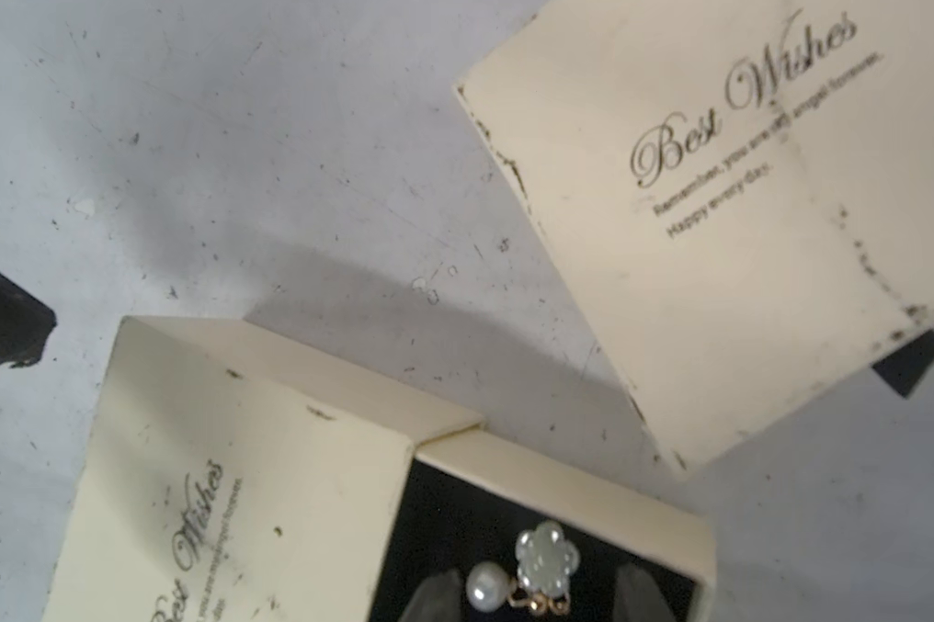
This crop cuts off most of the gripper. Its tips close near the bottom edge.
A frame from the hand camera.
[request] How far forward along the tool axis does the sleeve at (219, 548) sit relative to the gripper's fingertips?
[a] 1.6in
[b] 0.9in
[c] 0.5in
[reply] b
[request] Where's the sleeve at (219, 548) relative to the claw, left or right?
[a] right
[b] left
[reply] b
